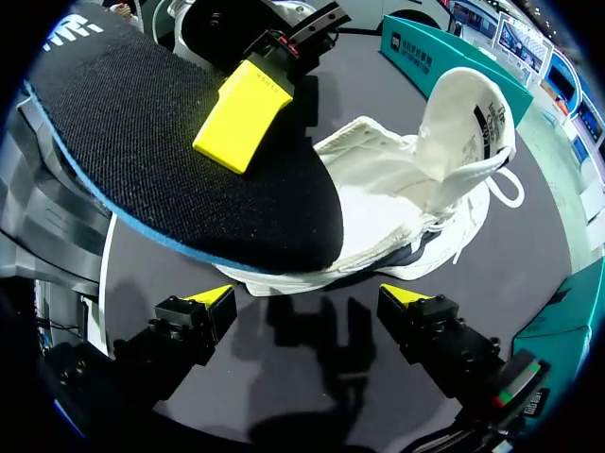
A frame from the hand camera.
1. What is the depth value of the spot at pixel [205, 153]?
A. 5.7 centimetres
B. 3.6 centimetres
A. 5.7 centimetres
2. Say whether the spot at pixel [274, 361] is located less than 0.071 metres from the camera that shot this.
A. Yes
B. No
B. No
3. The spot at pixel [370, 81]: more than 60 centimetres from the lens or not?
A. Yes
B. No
B. No
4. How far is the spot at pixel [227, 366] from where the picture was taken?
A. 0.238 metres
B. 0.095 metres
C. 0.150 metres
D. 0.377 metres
C. 0.150 metres
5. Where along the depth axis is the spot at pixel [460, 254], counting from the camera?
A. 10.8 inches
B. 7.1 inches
B. 7.1 inches
